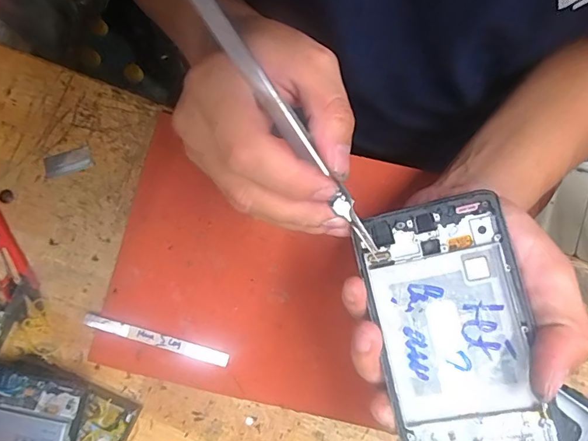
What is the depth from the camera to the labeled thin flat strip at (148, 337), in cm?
33.2
